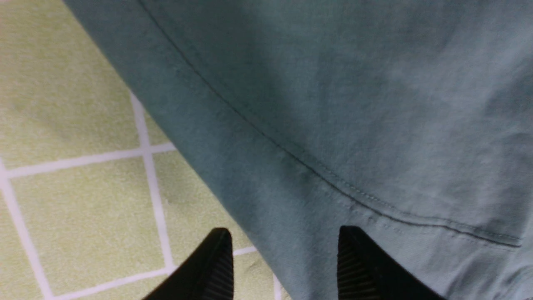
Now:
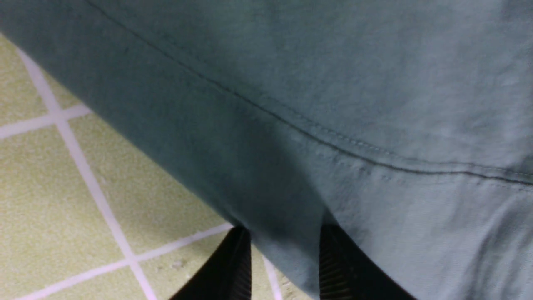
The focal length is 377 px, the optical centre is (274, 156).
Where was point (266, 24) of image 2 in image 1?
[314, 103]
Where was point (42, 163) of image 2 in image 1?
[123, 184]
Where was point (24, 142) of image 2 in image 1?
[115, 166]
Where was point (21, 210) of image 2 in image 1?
[96, 219]
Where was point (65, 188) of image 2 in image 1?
[135, 205]
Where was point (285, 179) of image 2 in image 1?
[303, 217]
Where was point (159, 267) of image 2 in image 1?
hidden
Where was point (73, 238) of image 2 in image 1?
[129, 246]
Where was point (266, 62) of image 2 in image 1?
[308, 129]
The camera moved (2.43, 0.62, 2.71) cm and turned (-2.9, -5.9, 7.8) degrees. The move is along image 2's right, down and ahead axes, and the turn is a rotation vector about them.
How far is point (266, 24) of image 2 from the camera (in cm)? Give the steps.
In image 1: (314, 103)
Lens distortion: small
Corrected for the turn = (314, 103) rotated by (2.9, 5.9, -7.8) degrees = (345, 75)
Disparity in x = 345 - 266 = 79 px
Pixels from centre = 345 - 274 = 71 px
Depth = (focal length · move right - pixels from centre · move ahead) / disparity = (377 · 2.43 - 71 · 2.71) / 79 = (916.11 - 192.41) / 79 = 723.7 / 79 = 9.2 cm
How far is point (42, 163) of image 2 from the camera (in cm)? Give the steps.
In image 1: (123, 184)
Lens distortion: small
Corrected for the turn = (123, 184) rotated by (2.9, 5.9, -7.8) degrees = (170, 181)
Disparity in x = 170 - 42 = 128 px
Pixels from centre = 170 - 274 = -104 px
Depth = (focal length · move right - pixels from centre · move ahead) / disparity = (377 · 2.43 - (-104) · 2.71) / 128 = (916.11 - (-281.84)) / 128 = 1197.95 / 128 = 9.4 cm
